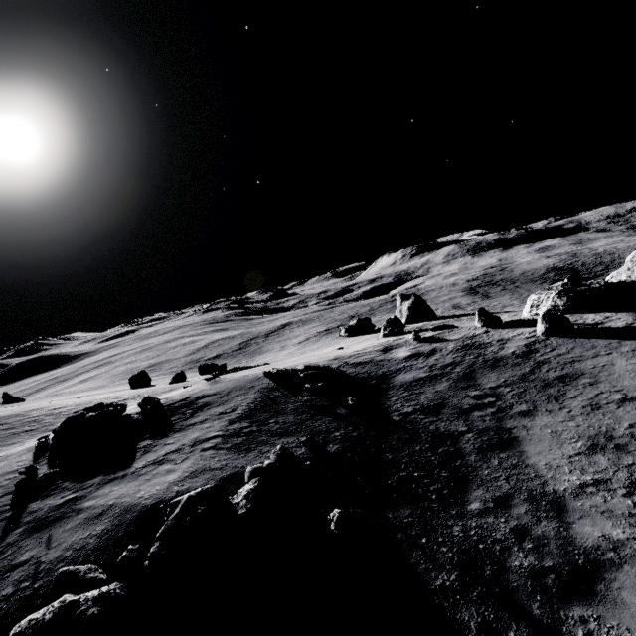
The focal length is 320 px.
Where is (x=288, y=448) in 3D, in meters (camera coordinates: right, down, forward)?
(-0.89, 3.96, 9.64)

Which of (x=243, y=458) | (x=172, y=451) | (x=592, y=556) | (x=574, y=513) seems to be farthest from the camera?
(x=172, y=451)

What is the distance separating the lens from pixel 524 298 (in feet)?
163

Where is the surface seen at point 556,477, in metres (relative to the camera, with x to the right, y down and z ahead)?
(6.13, 4.09, 8.16)

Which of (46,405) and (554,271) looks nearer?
(46,405)

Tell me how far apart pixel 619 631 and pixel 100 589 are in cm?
900

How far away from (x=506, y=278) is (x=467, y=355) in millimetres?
62569

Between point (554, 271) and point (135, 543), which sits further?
point (554, 271)

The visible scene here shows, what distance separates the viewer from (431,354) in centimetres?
1862

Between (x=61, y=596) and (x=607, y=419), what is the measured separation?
14603 mm

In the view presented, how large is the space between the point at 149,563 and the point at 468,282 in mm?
80125

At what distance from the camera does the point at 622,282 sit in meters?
24.5

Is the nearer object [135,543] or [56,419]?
[135,543]

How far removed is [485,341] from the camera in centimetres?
1894

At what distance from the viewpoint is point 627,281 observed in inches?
969

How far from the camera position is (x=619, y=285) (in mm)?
23562

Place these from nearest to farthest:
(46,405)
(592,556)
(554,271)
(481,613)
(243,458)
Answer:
(481,613), (592,556), (243,458), (46,405), (554,271)

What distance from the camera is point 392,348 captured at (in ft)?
73.3

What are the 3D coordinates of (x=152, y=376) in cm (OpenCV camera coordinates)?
(-2979, 1047, 5725)

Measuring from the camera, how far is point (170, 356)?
7531 centimetres

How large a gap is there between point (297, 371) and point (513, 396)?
400 inches

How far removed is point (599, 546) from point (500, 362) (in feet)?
33.0

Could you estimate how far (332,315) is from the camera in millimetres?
77062
